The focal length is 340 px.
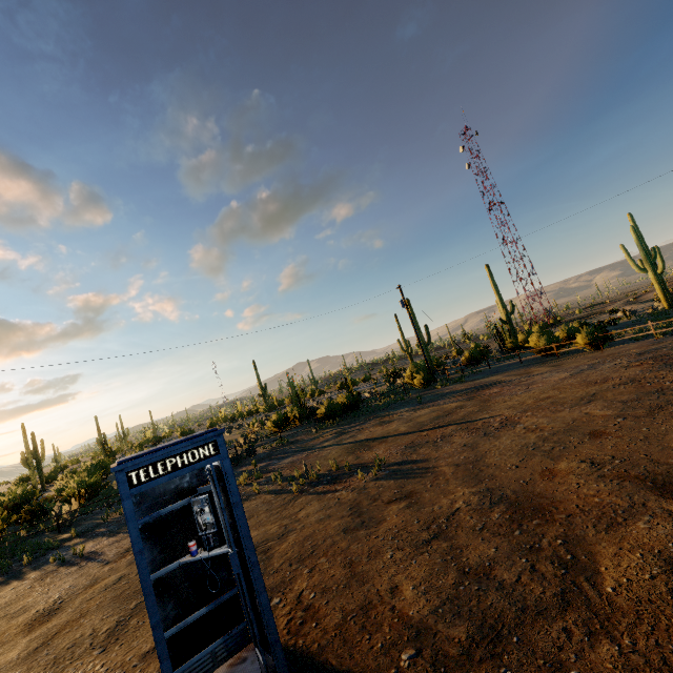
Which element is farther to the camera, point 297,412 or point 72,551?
point 297,412

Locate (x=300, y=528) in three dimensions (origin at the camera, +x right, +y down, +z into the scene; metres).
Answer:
(-0.79, 4.16, 7.30)

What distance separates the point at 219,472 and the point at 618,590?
4199 mm

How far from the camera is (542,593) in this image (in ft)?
11.8

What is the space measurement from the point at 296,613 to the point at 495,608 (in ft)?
8.49

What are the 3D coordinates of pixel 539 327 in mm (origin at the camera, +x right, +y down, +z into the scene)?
(42782, -1879, 70750)

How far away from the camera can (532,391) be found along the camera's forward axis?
13.0 m

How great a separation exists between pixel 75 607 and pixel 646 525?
10.1 metres

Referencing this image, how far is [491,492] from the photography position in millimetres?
6203

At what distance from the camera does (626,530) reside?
4117 mm

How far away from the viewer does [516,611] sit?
3471 millimetres

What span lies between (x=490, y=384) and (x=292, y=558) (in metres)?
15.7

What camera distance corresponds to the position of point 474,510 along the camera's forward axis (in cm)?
575

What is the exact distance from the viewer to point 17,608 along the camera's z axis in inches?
302

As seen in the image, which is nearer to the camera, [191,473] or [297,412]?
[191,473]

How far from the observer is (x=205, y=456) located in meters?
3.44

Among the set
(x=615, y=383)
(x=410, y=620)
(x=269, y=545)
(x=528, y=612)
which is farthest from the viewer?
(x=615, y=383)

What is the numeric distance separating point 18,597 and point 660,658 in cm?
1254

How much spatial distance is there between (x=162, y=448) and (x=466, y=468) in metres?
6.73

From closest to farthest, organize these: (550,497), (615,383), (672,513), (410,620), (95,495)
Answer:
(410,620)
(672,513)
(550,497)
(615,383)
(95,495)

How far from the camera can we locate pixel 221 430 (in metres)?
3.56

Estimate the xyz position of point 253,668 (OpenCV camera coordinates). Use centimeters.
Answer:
(-89, 356, 362)

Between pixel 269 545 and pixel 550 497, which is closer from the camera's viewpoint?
pixel 550 497
